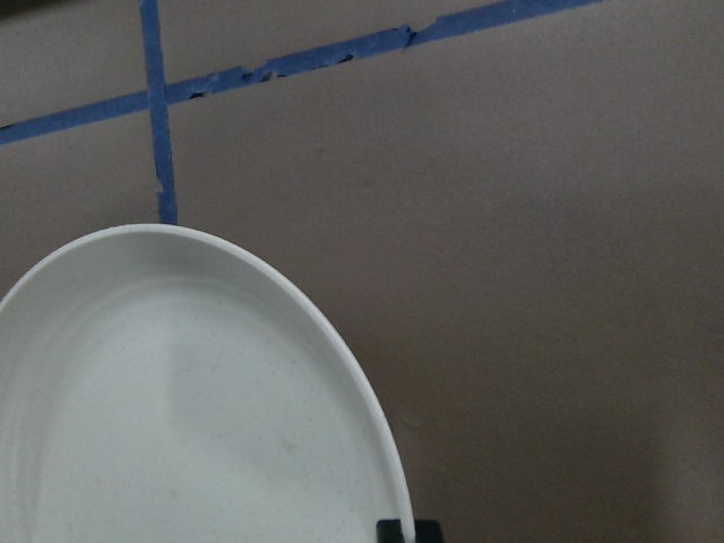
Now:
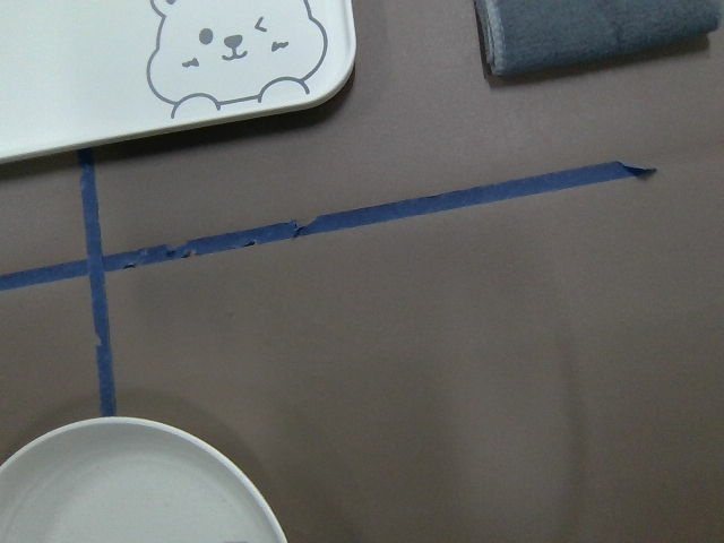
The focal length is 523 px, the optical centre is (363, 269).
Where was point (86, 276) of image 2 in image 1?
[146, 110]
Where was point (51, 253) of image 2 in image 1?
[105, 85]
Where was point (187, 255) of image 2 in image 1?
[267, 77]
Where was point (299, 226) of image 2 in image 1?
[413, 31]
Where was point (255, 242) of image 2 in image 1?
[353, 56]
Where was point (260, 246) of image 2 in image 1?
[361, 60]
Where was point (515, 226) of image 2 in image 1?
out of view
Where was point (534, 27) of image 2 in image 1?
out of view
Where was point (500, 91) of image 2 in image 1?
out of view
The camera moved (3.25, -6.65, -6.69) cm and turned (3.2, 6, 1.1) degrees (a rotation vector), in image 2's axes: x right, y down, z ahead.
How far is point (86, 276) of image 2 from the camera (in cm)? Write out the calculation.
Match in image 1: (146, 110)
Lens distortion: small
With the camera's turn undone = (146, 110) rotated by (-3.2, -6, -1.1) degrees = (80, 139)
Shift in y = 139 - 276 = -137 px
Pixels from centre = 139 - 269 = -130 px
Depth = (focal length × move down - pixels from centre × move ahead) / shift = (523 × (-6.65) - (-130) × (-6.69)) / (-137) = (-3477.95 - 869.7) / (-137) = -4347.65 / (-137) = 31.7 cm
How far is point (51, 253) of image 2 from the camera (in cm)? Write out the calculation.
Match in image 1: (105, 85)
Lens distortion: small
With the camera's turn undone = (105, 85) rotated by (-3.2, -6, -1.1) degrees = (35, 113)
Shift in y = 113 - 253 = -140 px
Pixels from centre = 113 - 269 = -156 px
Depth = (focal length × move down - pixels from centre × move ahead) / shift = (523 × (-6.65) - (-156) × (-6.69)) / (-140) = (-3477.95 - 1043.64) / (-140) = -4521.59 / (-140) = 32.3 cm
